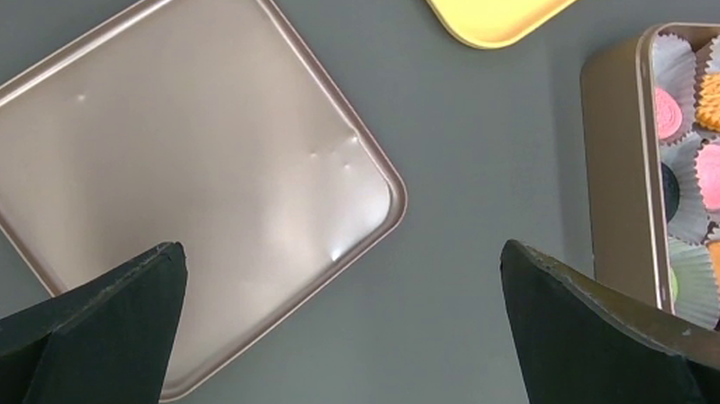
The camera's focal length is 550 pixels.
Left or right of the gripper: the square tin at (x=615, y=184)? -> right
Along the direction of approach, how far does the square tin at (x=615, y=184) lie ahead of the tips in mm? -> 133 mm
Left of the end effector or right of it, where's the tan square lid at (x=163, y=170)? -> left
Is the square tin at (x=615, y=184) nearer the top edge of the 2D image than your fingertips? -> yes
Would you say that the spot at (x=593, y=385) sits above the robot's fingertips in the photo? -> no
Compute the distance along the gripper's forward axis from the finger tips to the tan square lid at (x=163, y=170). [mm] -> 119 mm
